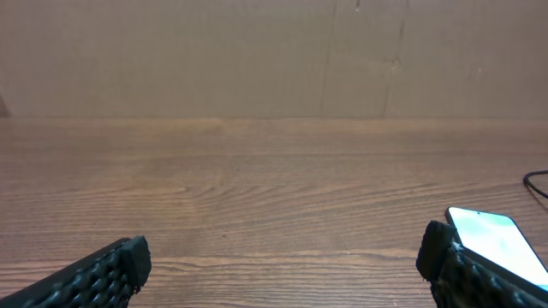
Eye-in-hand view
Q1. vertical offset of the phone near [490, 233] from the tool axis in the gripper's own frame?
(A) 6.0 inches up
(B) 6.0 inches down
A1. B

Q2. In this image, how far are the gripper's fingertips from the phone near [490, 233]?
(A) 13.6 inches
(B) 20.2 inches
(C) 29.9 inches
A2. A

